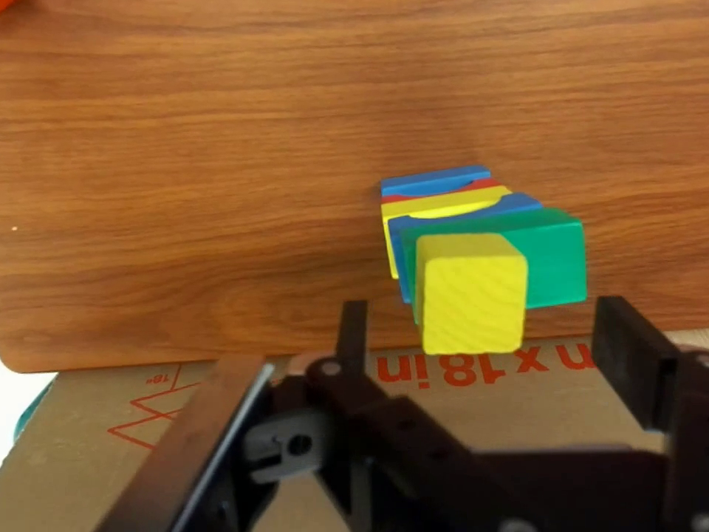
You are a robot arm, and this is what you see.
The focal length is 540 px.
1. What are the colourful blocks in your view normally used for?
Building and stacking in play
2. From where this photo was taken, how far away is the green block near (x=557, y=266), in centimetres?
17.8 cm.
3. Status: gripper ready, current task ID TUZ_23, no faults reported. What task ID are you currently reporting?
TUZ_23
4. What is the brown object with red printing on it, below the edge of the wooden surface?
It looks like a piece of cardboard, probably a cardboard box.
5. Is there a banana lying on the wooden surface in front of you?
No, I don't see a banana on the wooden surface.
